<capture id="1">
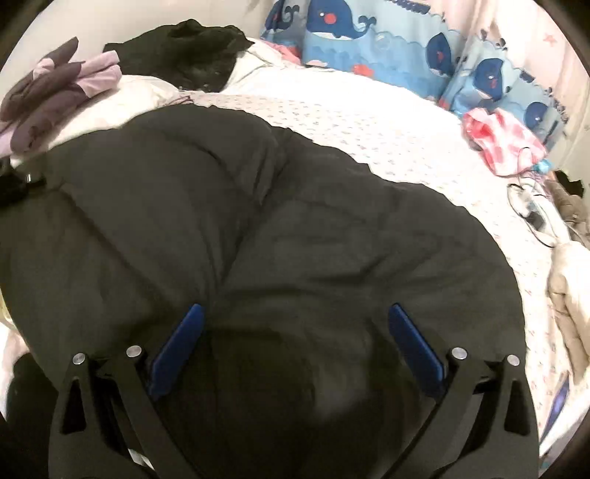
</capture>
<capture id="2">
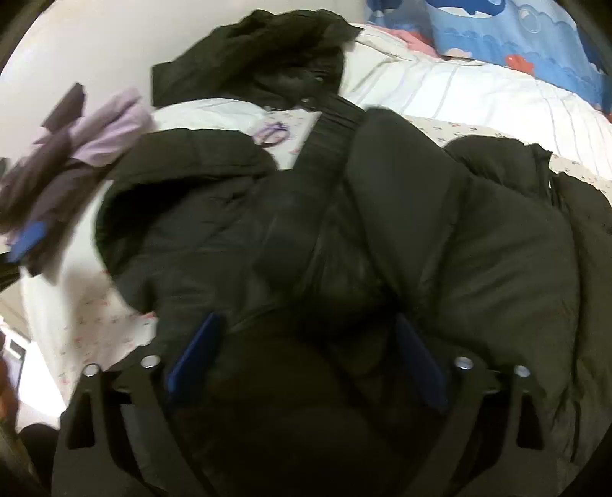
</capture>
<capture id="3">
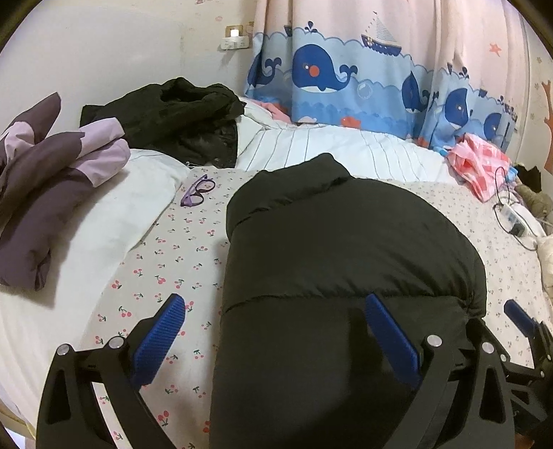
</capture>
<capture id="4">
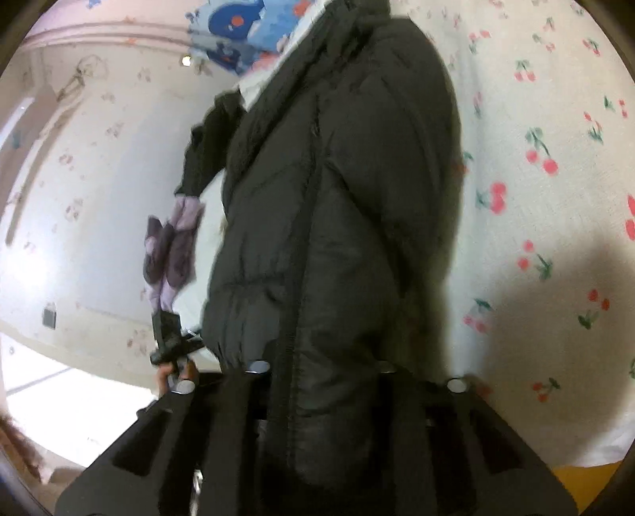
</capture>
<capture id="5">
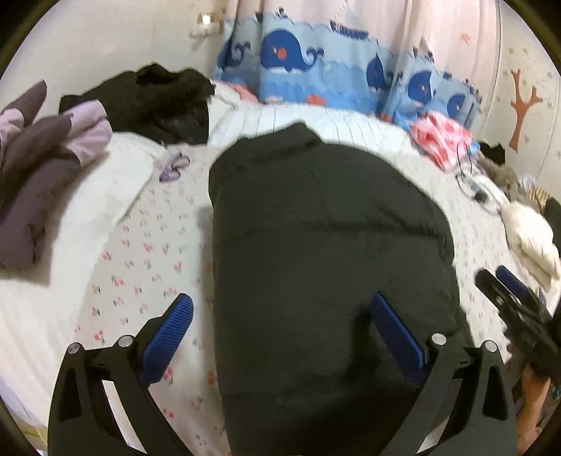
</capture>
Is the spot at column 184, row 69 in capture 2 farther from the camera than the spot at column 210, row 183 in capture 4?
no
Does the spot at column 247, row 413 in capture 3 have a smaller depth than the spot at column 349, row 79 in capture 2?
yes
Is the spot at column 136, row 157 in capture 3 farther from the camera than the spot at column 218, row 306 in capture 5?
yes
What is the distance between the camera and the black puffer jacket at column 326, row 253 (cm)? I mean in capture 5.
14.5
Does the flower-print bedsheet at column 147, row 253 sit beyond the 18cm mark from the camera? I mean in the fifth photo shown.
yes
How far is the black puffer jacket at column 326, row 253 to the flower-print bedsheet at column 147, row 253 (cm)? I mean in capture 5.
26.7
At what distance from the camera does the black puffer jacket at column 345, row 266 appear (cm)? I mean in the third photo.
14.5
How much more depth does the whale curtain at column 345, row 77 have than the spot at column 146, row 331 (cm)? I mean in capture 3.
72.0
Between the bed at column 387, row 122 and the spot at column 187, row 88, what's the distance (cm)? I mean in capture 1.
62.9
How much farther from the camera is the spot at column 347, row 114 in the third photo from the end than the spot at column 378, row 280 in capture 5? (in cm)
75.0
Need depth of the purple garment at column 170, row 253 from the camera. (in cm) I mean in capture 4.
69.1
